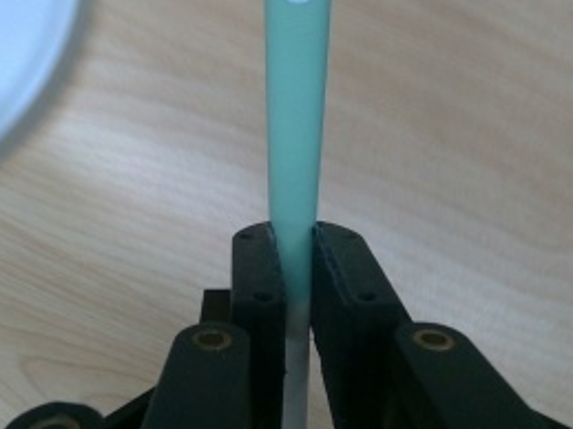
Please compute the straight-line distance between the point at x=467, y=78 and the mint-green toothbrush near x=295, y=109. 0.143 m
Please compute the straight-line distance between the point at x=306, y=228 and the point at x=549, y=58. 0.165 m
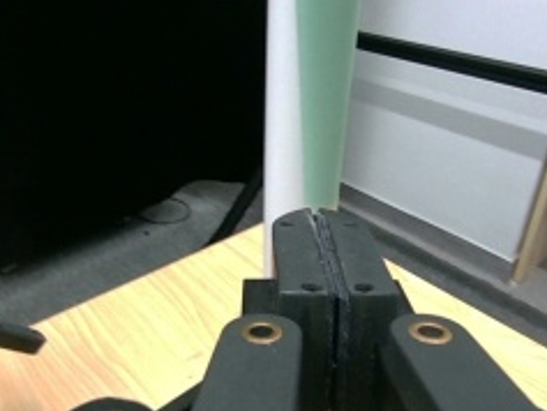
Please compute the straight-line distance between the point at x=28, y=118 and the point at x=171, y=248. 0.613 m
Please compute the straight-line distance between the point at x=86, y=393 and the point at x=35, y=148. 1.187 m
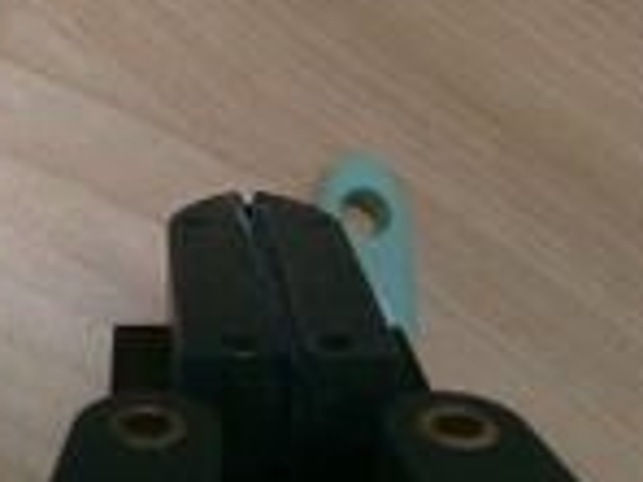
Please compute the straight-line distance between the mint-green strip near x=375, y=223 and the point at x=393, y=293. 0.012 m
Please compute the straight-line distance between the point at x=549, y=345 and the point at x=606, y=267. 0.016 m
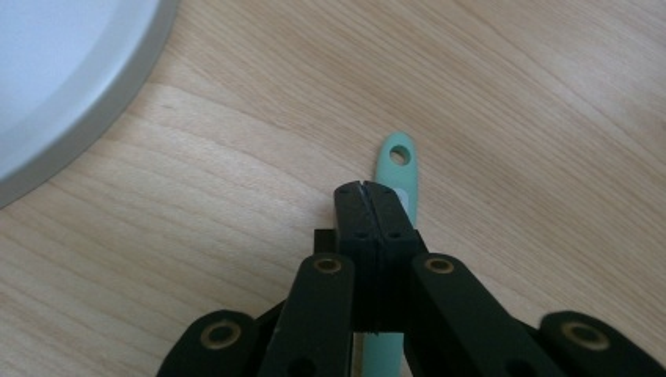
Please compute the straight-line distance between the point at x=663, y=104 and the pale green strip near x=401, y=161. 0.124 m
Please compute the straight-line distance between the point at x=270, y=256 and the point at x=503, y=275. 0.082 m
